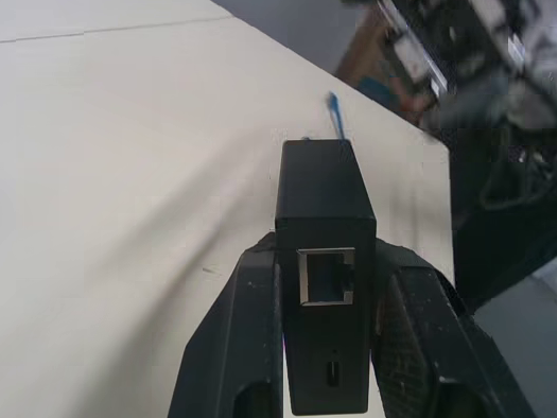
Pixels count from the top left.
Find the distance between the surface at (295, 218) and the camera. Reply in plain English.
Estimated at 7.8cm.

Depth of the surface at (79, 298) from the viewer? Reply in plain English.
Looks like 18.1cm.

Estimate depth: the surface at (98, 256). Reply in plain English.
The depth is 20.2cm.

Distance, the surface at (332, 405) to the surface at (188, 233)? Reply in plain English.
I get 16.8cm.

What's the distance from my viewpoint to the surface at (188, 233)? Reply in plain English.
I'd say 24.4cm.

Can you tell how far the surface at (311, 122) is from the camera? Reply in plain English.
I'd estimate 47.4cm.

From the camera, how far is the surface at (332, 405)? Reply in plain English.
The camera is 9.2cm from the surface at (332, 405).

